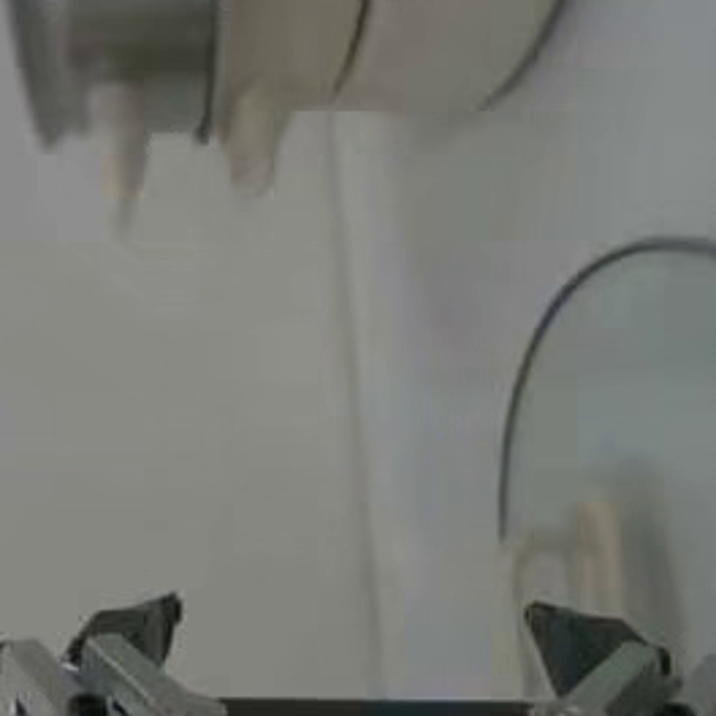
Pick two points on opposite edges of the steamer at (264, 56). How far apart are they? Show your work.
Actual size ≈ 20.8 cm
Edge pixels: (17, 56), (532, 56)
Apparent size = 532 - 17 = 515 px
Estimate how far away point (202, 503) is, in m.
0.73
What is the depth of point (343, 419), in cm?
75.2
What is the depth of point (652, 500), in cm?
35.5
